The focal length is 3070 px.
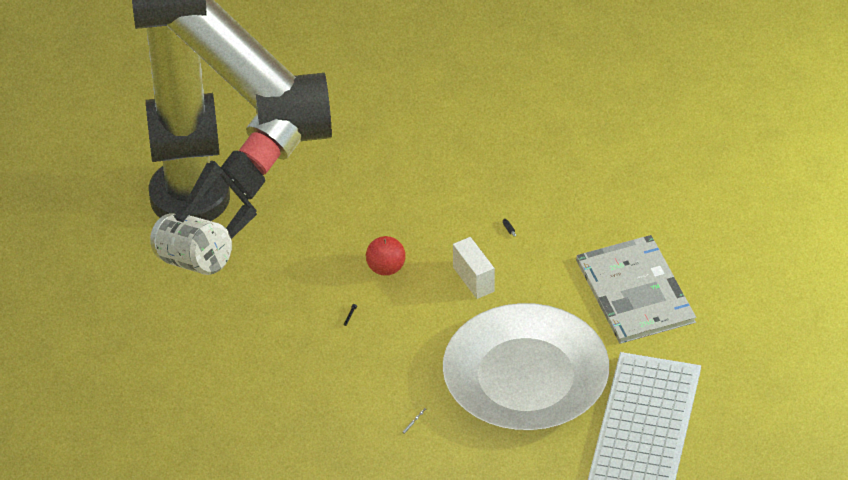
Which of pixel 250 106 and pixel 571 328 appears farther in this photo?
pixel 250 106

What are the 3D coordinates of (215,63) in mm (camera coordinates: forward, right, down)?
(4698, -319, -270)

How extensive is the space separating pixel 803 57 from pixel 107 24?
4.020 ft

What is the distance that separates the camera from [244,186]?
4.704 m

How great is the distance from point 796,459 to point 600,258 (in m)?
0.503

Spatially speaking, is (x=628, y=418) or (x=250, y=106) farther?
(x=250, y=106)

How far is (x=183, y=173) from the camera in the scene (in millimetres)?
5036

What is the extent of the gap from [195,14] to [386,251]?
0.553 metres

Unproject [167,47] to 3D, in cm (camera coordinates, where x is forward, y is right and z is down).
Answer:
(474.9, -39.7, -29.8)

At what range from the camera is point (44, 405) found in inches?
190.38

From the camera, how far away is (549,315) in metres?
4.918

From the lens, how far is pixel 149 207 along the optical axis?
5.125 meters

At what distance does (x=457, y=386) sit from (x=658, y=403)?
0.316 meters

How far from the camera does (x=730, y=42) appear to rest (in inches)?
211.40

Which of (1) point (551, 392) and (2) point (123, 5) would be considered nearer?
(1) point (551, 392)

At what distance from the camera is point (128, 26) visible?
542.6 cm

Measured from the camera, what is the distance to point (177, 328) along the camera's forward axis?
194.51 inches
